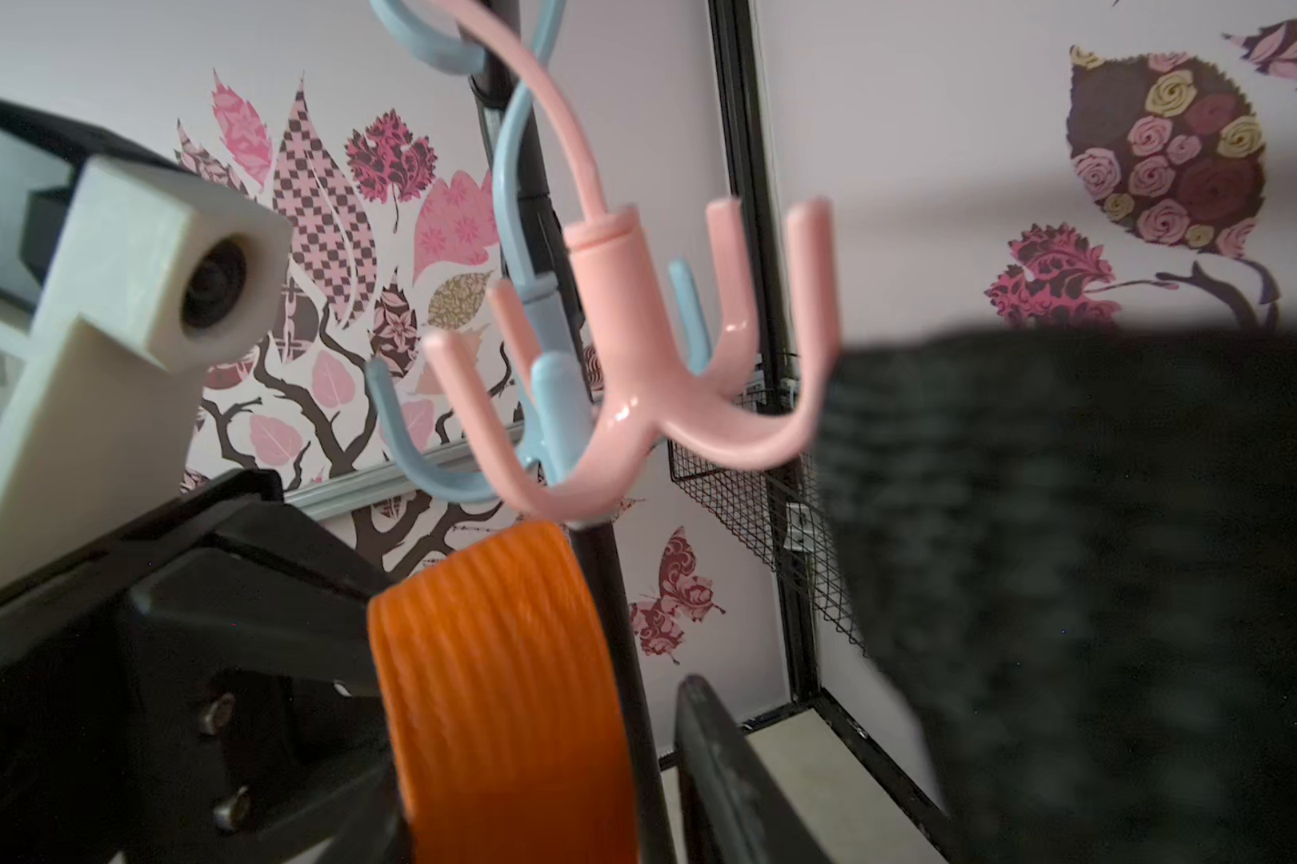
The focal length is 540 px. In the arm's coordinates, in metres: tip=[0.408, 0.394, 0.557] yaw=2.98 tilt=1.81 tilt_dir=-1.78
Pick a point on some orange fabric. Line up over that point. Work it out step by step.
Orange fabric: pixel (516, 687)
Where the gripper would land: (572, 713)
Error right in the image ≈ -0.006 m
Error up in the image ≈ -0.014 m, after correcting for the viewing angle (in raw pixels, the point is above the landing spot)
Image right, in the arm's axes = (cos(yaw), sin(yaw)) = (cos(2.98), sin(2.98)) = (-0.987, 0.161)
Image up, in the arm's axes = (-sin(yaw), cos(yaw)) = (-0.161, -0.987)
Move = error right × image right + error up × image up = -0.006 × (-0.987, 0.161) + (-0.014) × (-0.161, -0.987) = (0.008, 0.013) m
New position = tip + move = (0.408, 0.394) + (0.008, 0.013) = (0.416, 0.407) m
Length of the move = √(0.008² + 0.013²) = 0.015 m
Lined up before the move (within 0.02 m)? 0.015 < 0.02, so yes
